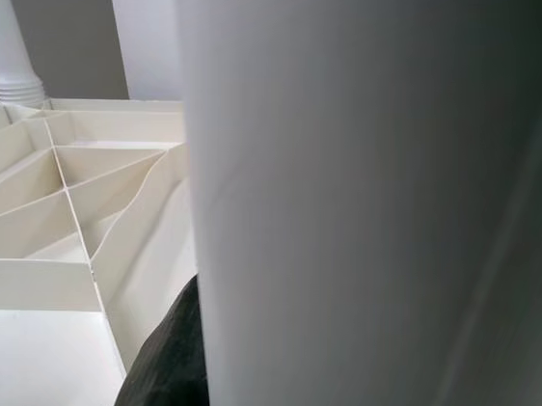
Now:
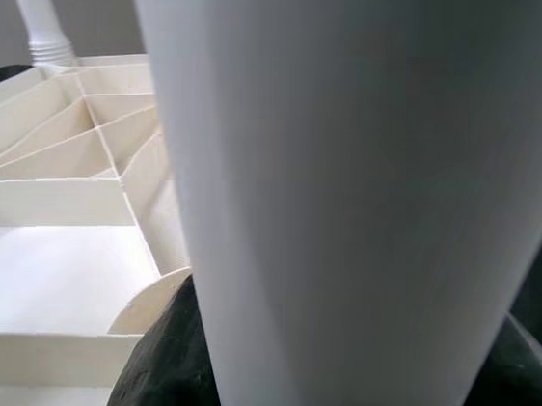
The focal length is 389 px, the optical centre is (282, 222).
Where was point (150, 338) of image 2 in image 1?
on the gripper
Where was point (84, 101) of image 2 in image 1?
[52, 153]
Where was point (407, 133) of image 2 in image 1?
out of view
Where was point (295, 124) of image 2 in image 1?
out of view
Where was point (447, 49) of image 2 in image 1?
out of view
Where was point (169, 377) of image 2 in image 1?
on the gripper
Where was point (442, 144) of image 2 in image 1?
out of view
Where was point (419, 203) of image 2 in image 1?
out of view
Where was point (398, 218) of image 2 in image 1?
out of view
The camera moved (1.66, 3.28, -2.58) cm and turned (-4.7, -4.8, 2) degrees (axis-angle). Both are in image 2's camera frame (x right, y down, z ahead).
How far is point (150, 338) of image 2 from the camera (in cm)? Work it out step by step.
In image 1: it moves with the camera, so can't triangulate
Estimated depth ≈ 6.5 cm
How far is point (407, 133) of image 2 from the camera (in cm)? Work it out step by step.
In image 1: out of view, so can't triangulate
Estimated depth ≈ 4.0 cm
